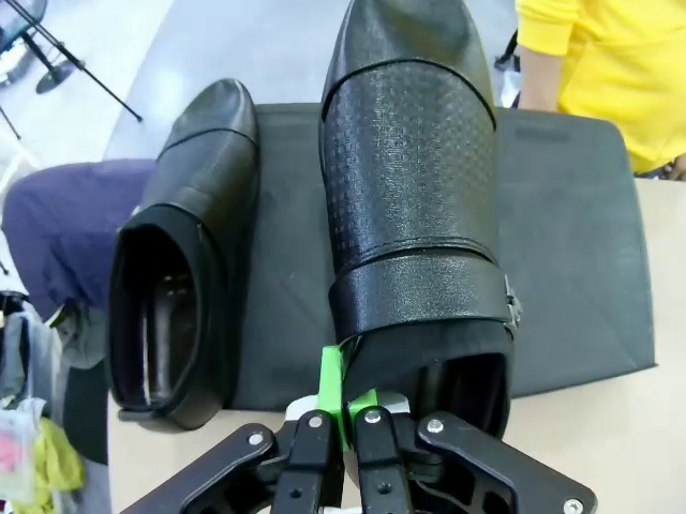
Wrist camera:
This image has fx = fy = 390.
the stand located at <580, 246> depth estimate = 0.294 meters
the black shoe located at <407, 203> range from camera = 0.118 meters
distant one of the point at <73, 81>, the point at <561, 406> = the point at <73, 81>
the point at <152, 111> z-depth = 1.699 meters
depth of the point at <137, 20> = 2.065 meters
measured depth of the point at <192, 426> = 0.203 meters
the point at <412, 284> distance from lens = 0.109 meters
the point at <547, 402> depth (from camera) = 0.326 meters
